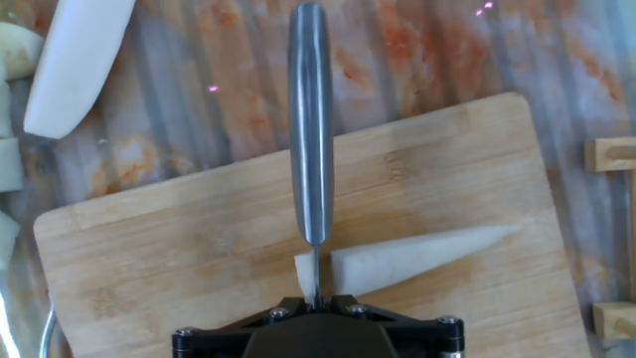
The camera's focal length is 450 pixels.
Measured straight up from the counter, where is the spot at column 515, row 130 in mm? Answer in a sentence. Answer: Its height is 17 mm.
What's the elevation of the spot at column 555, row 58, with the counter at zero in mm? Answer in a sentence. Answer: It's 0 mm up.
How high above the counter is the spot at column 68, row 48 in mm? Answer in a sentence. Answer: It's 28 mm up.
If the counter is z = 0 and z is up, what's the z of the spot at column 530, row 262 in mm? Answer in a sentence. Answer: Its height is 17 mm.
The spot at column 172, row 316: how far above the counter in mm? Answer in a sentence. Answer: It's 17 mm up.
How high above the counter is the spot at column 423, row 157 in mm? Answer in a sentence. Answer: It's 17 mm up.
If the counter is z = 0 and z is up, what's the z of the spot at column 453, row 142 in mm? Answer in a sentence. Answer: Its height is 17 mm.
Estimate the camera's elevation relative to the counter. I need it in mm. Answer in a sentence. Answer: The camera is at 314 mm.
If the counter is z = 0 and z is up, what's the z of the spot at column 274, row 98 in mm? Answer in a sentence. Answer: Its height is 0 mm.
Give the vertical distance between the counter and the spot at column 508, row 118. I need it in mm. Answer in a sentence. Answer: Its height is 17 mm.
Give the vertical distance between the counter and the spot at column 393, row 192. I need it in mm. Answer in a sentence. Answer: Its height is 17 mm.
